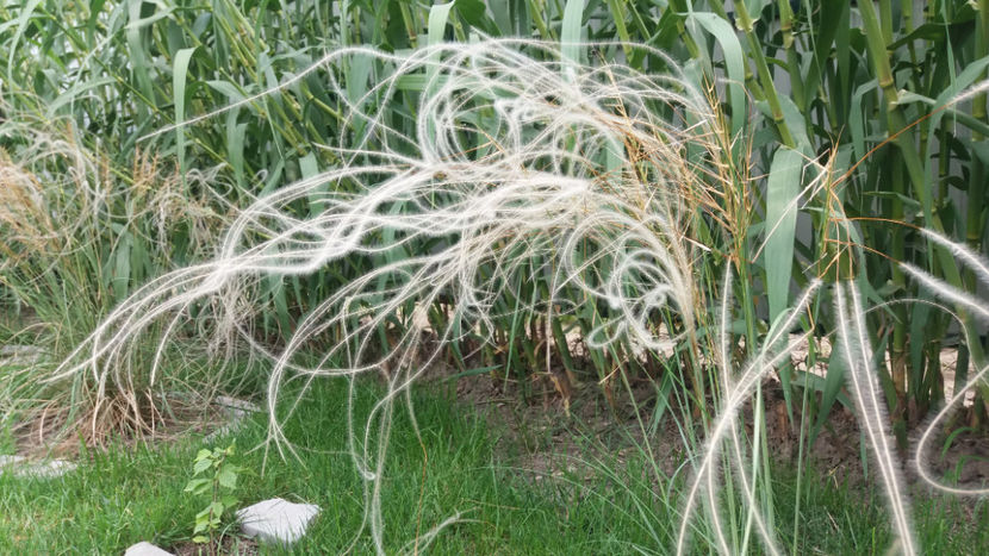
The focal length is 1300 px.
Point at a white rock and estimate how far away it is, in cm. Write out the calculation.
Location: (277, 520)
Edge pixels: (241, 523), (318, 513)
Size in the image = √((318 − 241)² + (523 − 513)²) = 78 px
Actual size ≈ 12.0 cm
Distance from the camera = focal length × actual size ÷ size in the image = 1300 × 12.0 ÷ 78 = 200.0 cm
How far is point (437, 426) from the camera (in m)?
2.326
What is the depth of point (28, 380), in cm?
264.4
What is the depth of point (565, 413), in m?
2.433
